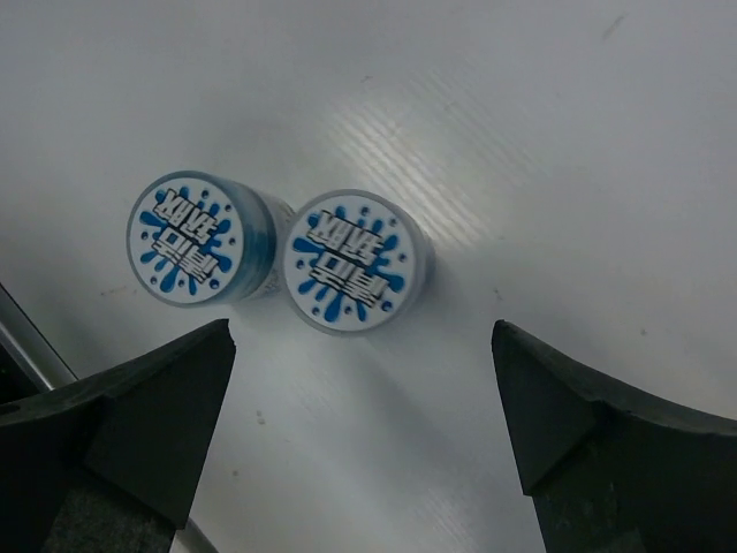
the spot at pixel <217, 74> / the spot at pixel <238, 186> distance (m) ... 0.109
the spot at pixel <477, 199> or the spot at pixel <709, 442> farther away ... spot at pixel <477, 199>
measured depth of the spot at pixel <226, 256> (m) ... 0.203
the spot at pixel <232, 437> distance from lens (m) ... 0.281
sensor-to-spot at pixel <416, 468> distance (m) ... 0.260
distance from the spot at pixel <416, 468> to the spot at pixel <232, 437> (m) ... 0.116
